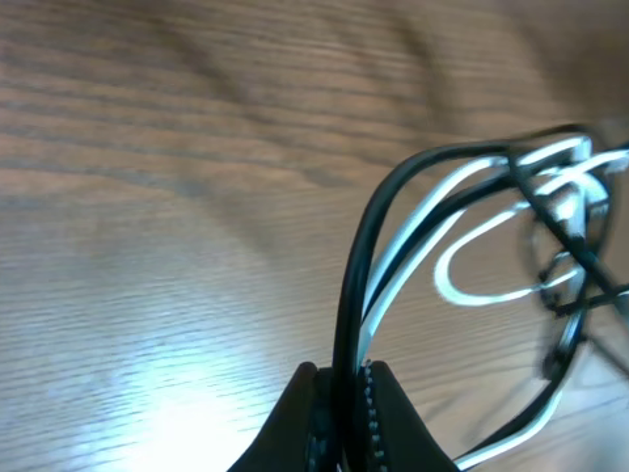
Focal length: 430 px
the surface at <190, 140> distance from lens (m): 0.250
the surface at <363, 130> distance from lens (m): 0.292
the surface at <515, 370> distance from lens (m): 0.375
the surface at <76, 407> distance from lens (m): 0.241
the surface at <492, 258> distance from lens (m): 0.350
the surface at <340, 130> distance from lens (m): 0.285
